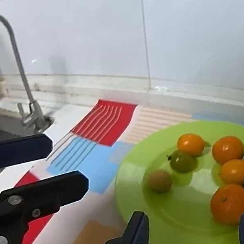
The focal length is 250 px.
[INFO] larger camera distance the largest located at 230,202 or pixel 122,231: Pixel 122,231
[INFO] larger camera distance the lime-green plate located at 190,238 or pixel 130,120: Pixel 130,120
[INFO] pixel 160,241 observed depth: 21.4 centimeters
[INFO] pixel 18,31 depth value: 54.4 centimeters
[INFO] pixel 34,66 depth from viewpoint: 57.7 centimeters
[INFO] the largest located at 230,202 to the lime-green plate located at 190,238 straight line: 5.2 centimeters
